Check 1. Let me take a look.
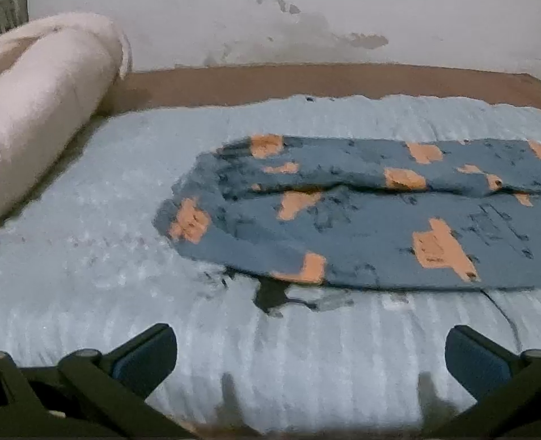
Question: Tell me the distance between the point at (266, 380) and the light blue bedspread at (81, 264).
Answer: 224mm

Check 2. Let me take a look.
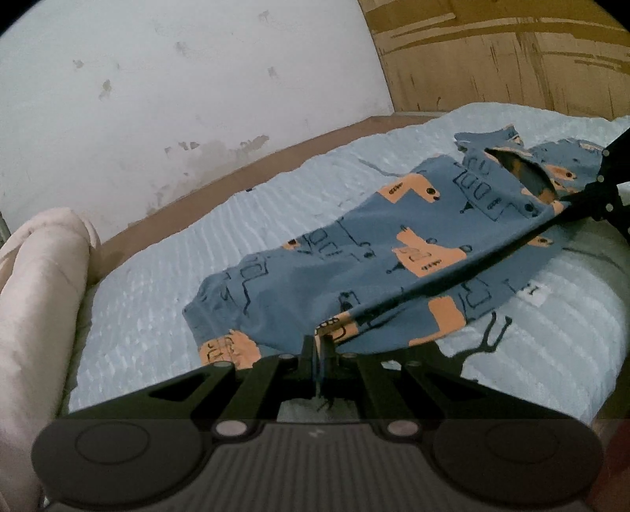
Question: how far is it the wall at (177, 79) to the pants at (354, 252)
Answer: 1372mm

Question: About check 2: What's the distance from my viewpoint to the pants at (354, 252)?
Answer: 239mm

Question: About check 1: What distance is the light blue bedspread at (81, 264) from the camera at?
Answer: 358mm

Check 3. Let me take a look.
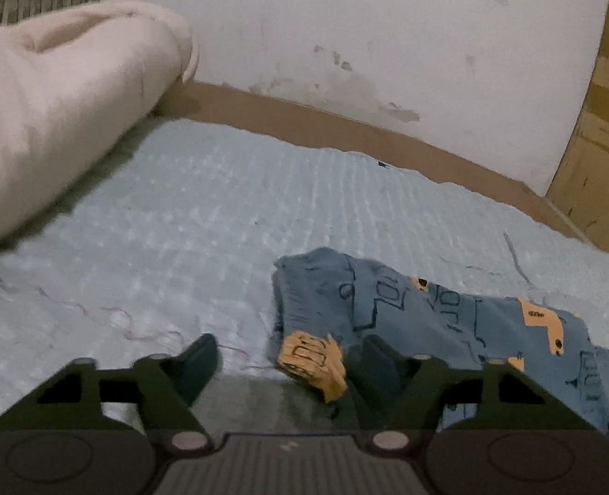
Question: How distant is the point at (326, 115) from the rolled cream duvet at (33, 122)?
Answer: 1143mm

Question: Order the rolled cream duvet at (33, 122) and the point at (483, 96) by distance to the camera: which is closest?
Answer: the rolled cream duvet at (33, 122)

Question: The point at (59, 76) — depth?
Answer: 239mm

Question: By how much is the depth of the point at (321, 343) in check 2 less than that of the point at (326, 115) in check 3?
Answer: 1100mm

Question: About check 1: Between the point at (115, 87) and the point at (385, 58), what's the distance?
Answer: 1002mm

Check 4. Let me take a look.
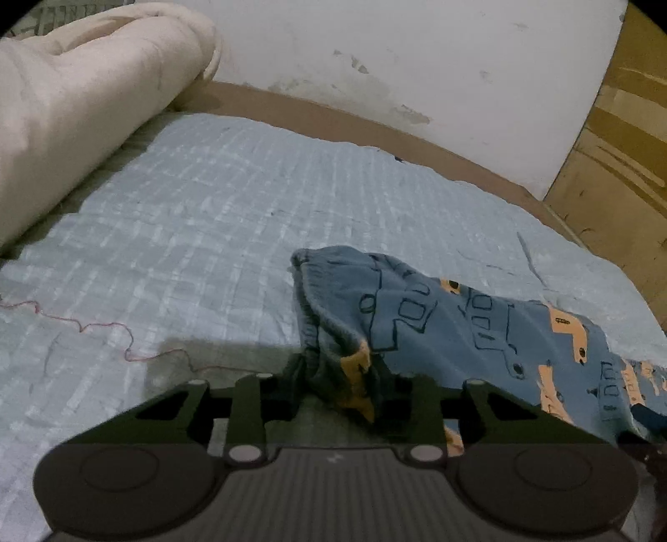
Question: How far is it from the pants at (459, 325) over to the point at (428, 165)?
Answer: 797mm

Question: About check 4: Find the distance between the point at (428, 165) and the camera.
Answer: 848mm

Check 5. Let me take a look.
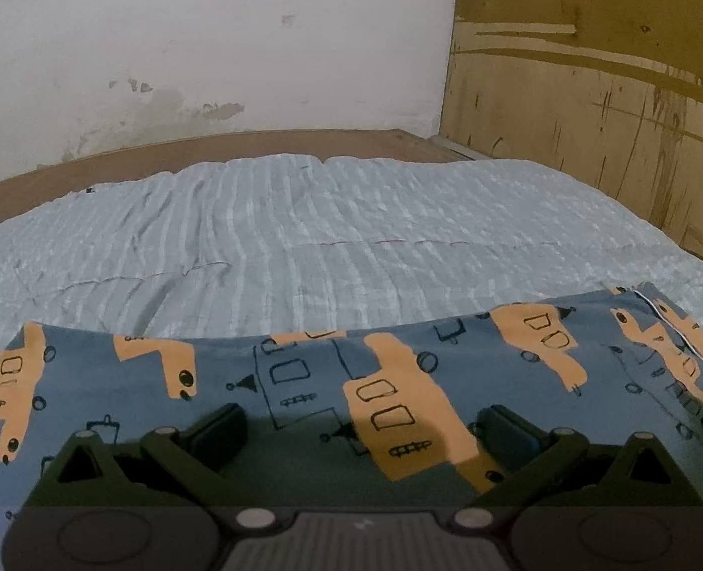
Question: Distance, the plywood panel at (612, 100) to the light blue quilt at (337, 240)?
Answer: 785mm

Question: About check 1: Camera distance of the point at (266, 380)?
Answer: 223mm

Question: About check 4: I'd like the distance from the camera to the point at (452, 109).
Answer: 1123mm

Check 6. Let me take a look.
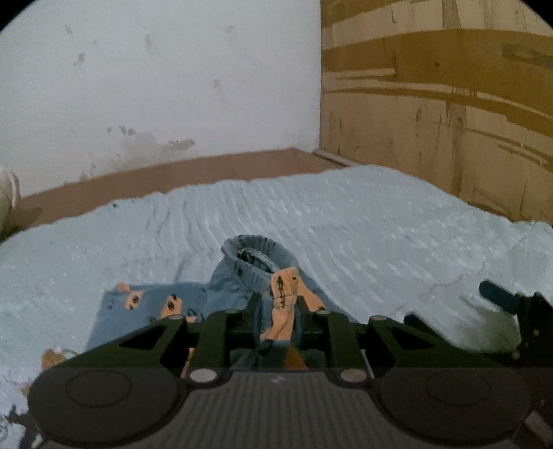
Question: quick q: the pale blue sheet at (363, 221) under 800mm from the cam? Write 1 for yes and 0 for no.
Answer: 1

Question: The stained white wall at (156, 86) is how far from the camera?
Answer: 1047mm

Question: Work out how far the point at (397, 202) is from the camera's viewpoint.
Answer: 514mm

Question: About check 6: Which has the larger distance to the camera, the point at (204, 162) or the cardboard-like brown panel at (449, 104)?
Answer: the point at (204, 162)

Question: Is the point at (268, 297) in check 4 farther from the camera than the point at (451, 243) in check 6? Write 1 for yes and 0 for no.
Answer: 0

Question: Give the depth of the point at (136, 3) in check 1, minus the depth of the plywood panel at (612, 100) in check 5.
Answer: 866mm

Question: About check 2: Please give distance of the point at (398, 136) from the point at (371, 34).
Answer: 1213mm

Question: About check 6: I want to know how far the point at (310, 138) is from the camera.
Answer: 1484mm

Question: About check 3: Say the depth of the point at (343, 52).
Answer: 1206mm

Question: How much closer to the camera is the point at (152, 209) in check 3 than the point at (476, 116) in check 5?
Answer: 812mm

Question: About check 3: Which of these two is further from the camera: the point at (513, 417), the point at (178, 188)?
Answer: the point at (178, 188)

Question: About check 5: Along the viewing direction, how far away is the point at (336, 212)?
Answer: 332mm

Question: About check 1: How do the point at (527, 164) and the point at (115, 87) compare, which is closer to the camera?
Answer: the point at (527, 164)

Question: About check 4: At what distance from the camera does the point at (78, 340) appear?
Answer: 120mm

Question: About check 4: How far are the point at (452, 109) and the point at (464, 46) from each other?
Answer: 313mm

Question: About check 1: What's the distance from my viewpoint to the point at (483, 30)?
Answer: 1332mm

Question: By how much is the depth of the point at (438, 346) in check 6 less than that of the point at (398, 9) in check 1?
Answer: 1291mm

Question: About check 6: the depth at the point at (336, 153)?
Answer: 1353mm

